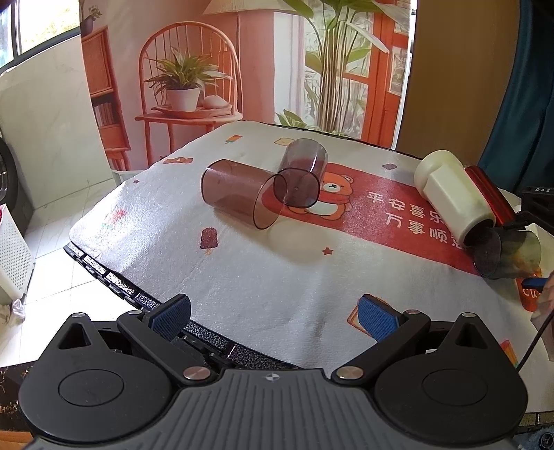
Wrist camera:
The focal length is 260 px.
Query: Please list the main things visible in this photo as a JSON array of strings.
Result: ["gripper", "table", "translucent brownish cups", "cream-coloured container", "chair", "potted plant", "curtain"]
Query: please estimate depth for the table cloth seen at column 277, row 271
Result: Around 27.4 centimeters
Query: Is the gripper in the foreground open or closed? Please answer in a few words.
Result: It is open.
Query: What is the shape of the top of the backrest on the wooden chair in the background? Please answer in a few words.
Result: A rounded arch.
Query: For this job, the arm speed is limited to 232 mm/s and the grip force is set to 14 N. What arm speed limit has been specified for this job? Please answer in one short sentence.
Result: The arm speed limit is 232 mm/s.
